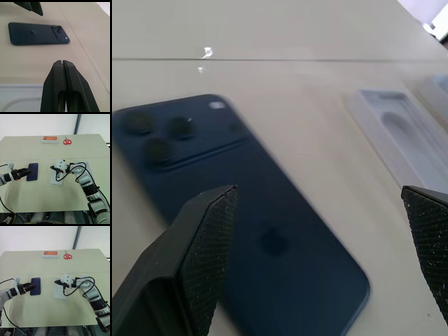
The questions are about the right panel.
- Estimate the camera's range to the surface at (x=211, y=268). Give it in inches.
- about 3.0 in
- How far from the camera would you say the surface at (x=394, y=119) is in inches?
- about 13.1 in
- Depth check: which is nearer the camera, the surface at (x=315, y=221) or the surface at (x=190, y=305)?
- the surface at (x=190, y=305)
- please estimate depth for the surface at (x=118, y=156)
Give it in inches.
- about 6.3 in
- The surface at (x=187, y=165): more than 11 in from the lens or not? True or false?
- false
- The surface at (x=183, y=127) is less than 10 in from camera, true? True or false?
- true
